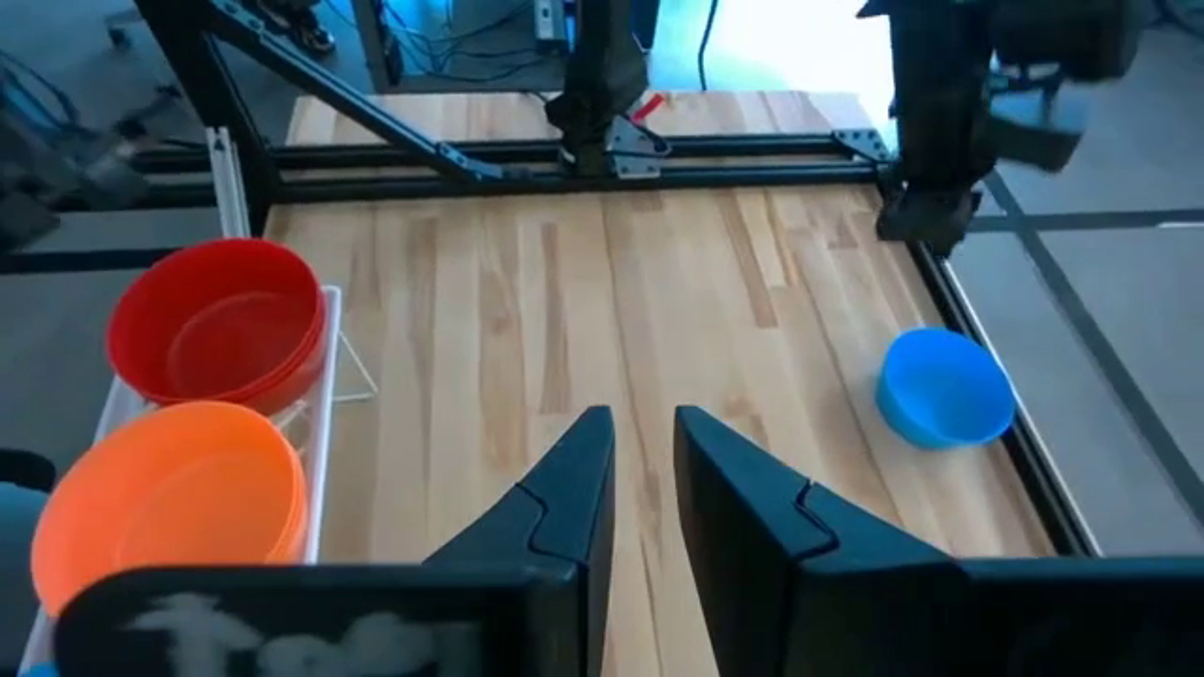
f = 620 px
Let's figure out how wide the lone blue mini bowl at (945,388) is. I'd put it at 12.2 cm.
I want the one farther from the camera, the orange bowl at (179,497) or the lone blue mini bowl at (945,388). It would be the lone blue mini bowl.
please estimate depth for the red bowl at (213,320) 41.8 cm from the camera.
